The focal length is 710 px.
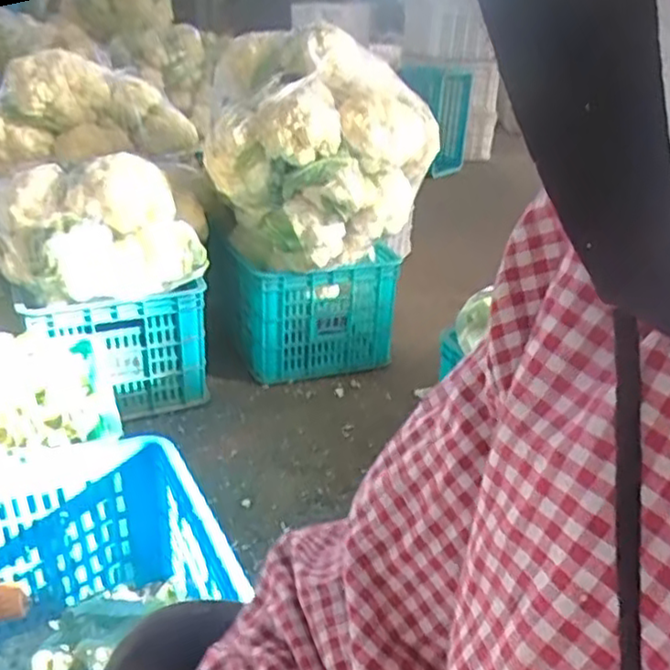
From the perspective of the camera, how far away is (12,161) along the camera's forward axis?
1462 millimetres

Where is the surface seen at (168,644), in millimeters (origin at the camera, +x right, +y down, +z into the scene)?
(-102, 190, 434)

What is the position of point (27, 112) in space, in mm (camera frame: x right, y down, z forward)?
(-595, -432, 1369)

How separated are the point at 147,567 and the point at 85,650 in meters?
0.152

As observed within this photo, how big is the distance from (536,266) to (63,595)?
3.023ft

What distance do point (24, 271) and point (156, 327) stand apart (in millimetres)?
250

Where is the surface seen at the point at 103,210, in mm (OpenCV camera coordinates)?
(-395, -212, 1209)

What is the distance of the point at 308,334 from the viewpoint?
5.027 feet

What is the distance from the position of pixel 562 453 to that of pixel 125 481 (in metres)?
0.821

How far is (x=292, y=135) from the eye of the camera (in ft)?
4.019

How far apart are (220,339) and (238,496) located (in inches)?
13.67

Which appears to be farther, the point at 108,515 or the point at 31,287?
the point at 31,287

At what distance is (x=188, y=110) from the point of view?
7.892 ft

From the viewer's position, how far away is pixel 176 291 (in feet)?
4.351

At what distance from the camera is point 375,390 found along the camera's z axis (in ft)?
5.222

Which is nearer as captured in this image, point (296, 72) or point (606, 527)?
point (606, 527)

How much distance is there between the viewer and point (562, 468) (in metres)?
0.181

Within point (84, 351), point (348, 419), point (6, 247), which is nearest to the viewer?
point (84, 351)

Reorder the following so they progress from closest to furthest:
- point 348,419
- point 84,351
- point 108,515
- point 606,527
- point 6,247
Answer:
point 606,527 < point 108,515 < point 84,351 < point 6,247 < point 348,419

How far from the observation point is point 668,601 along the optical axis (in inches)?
6.52

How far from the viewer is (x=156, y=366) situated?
1.378m

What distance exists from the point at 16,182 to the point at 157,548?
2.129 feet

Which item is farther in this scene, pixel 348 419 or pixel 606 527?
pixel 348 419
